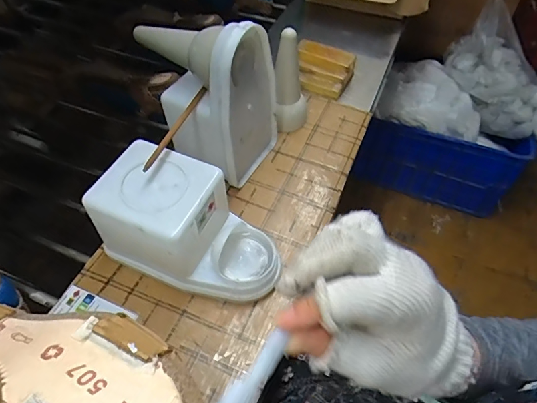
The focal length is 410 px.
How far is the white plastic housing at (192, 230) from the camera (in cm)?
42.9
